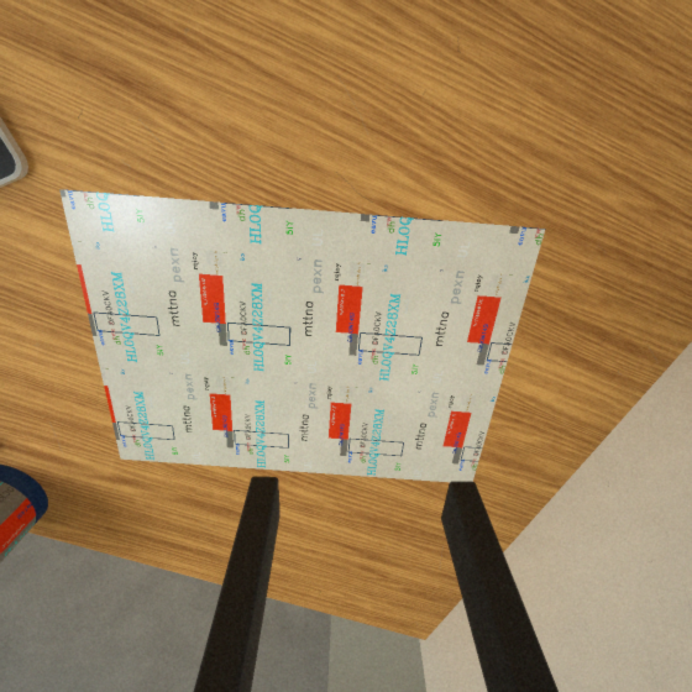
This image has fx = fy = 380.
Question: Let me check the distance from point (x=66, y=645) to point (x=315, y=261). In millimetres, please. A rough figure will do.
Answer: 726 mm

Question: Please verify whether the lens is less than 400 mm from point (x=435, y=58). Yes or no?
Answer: Yes

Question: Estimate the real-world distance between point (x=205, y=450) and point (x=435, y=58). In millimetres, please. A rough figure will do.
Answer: 309 mm

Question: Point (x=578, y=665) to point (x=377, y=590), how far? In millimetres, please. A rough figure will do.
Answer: 183 mm

